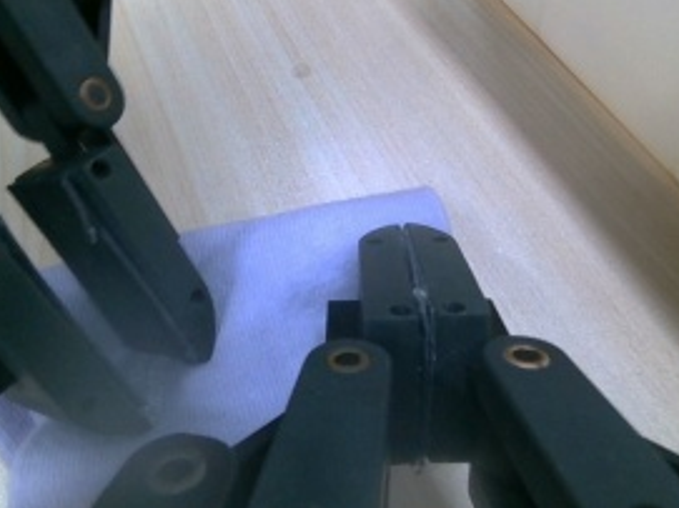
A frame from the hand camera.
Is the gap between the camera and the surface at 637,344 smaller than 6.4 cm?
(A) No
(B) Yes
A
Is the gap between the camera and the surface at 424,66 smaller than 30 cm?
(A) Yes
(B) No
A
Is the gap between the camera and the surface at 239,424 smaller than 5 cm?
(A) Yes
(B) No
B
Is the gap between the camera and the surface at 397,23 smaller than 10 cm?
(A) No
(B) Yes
A
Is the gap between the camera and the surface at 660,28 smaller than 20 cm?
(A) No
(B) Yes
B
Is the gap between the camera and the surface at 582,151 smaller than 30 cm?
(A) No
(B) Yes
B
